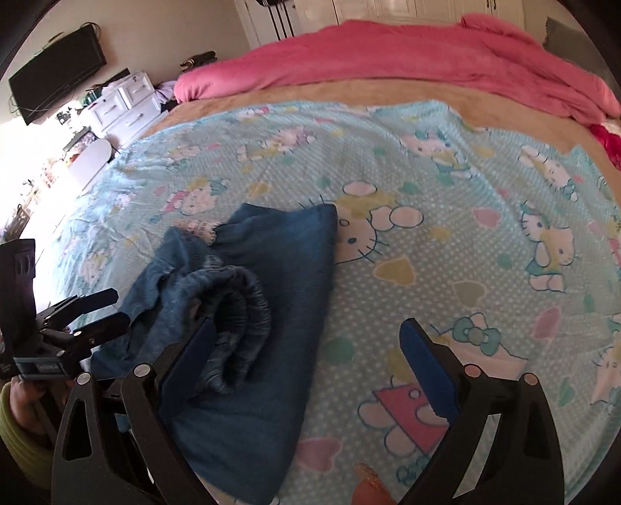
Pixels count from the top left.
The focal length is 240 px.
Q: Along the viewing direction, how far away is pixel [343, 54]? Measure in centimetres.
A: 46.8 cm
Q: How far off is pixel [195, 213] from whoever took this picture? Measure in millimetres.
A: 285 mm
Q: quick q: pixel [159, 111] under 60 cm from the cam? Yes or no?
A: No
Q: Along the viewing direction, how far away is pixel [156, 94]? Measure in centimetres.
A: 118.5 cm
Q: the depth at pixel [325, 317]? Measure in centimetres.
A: 16.4 cm
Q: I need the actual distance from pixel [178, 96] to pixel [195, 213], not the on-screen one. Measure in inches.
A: 34.3 in
